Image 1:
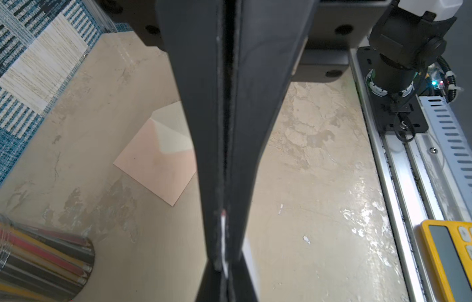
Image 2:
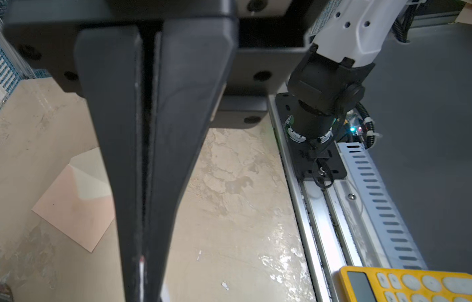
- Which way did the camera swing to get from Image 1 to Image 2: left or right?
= right
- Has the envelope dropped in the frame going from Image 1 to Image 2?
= yes
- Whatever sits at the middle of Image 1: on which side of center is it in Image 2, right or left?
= left
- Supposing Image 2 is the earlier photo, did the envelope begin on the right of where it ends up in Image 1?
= no
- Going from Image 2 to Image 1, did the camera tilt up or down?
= down
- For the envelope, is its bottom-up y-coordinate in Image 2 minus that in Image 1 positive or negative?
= negative
